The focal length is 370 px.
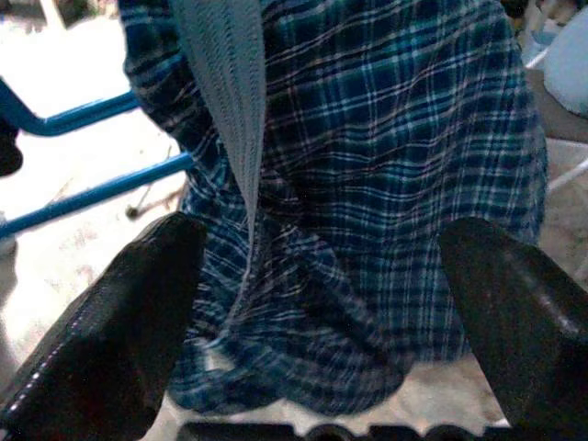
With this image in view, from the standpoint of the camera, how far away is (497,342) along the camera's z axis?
77 mm

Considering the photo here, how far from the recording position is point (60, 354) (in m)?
0.055

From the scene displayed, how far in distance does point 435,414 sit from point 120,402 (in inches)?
33.99

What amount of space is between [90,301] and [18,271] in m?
1.095

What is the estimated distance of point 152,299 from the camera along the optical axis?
69 mm

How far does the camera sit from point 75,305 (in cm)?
6.3

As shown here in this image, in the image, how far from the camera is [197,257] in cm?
9.5

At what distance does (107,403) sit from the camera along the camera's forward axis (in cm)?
6.0

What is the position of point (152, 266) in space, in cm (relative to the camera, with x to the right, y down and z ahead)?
(-2.7, 1.0, 7.2)

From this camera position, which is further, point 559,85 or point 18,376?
point 559,85

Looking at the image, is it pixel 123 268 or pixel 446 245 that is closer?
pixel 123 268

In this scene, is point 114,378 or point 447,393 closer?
point 114,378

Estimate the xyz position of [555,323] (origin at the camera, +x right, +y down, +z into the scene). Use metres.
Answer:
(0.043, 0.018, 0.062)

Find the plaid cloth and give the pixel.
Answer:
(386, 165)

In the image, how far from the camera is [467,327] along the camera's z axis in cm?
8.9

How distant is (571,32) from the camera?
2.777ft
